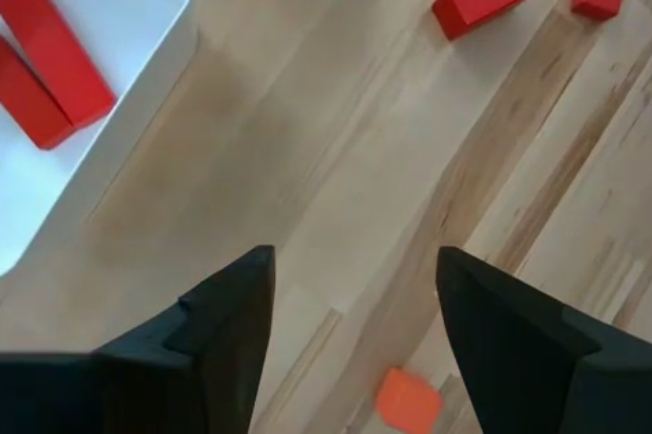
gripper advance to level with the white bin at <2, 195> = 164 millimetres
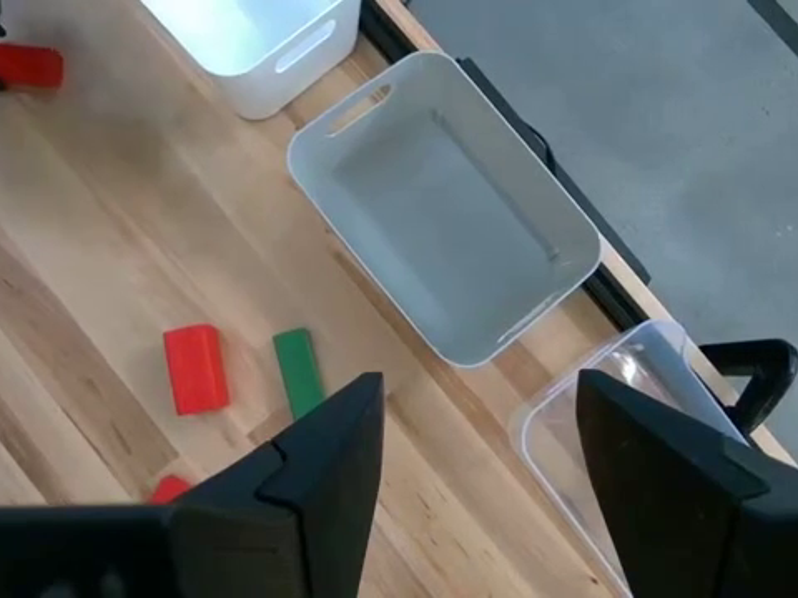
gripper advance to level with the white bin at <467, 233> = 334 millimetres
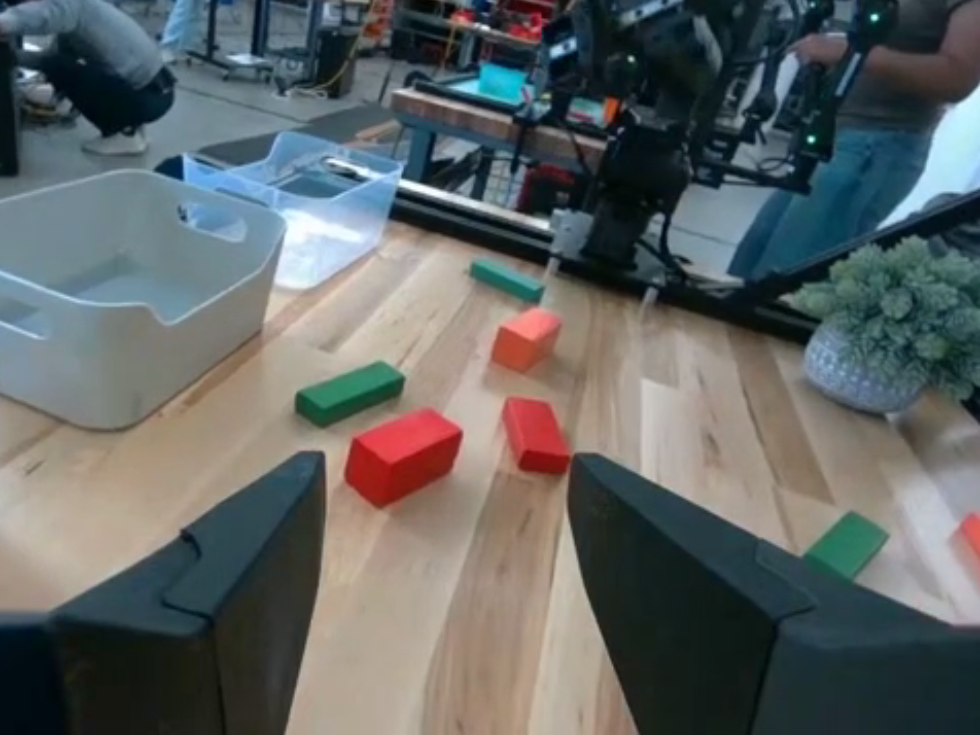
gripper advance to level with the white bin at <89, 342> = 211 millimetres
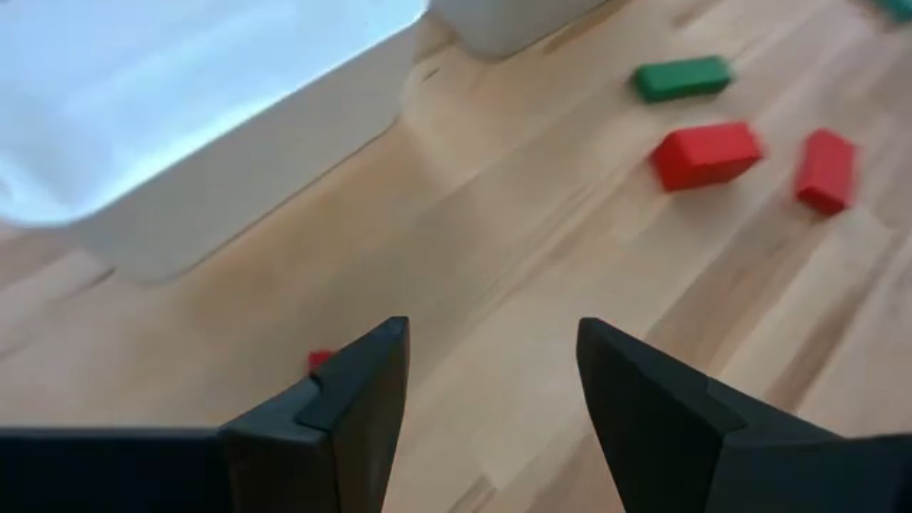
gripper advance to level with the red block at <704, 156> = 188 millimetres
